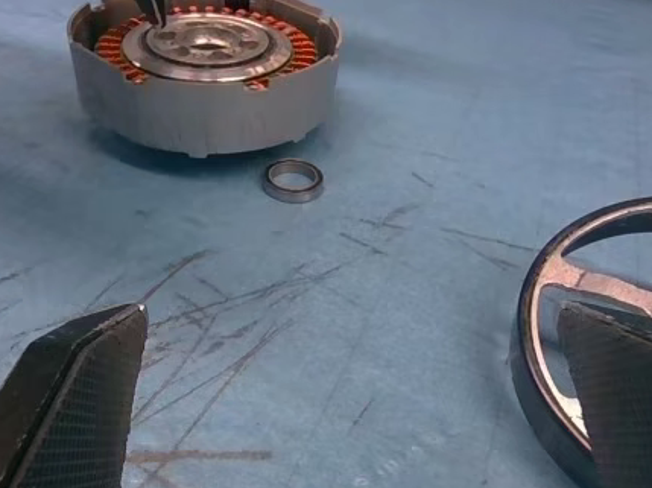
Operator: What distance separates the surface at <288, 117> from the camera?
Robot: 202 mm
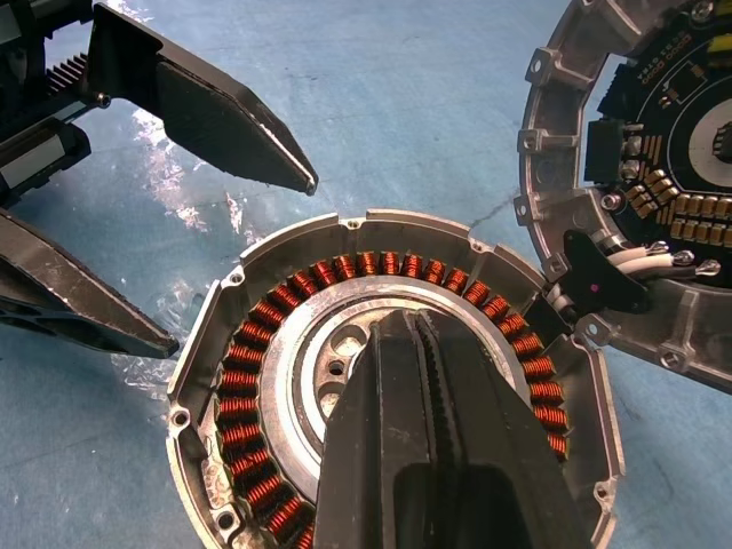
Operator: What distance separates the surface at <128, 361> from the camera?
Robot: 125 mm
